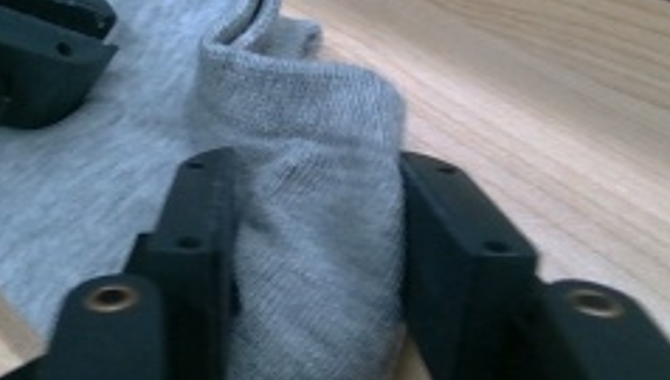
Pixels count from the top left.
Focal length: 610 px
- more distant: the point at <122, 139> or the point at <246, 271>: the point at <122, 139>
- the point at <268, 364> camera range: 81 mm
- nearer to lens (the point at <651, 108> / the point at <313, 173>): the point at <313, 173>
- the point at <592, 74> distance from lens: 135 mm
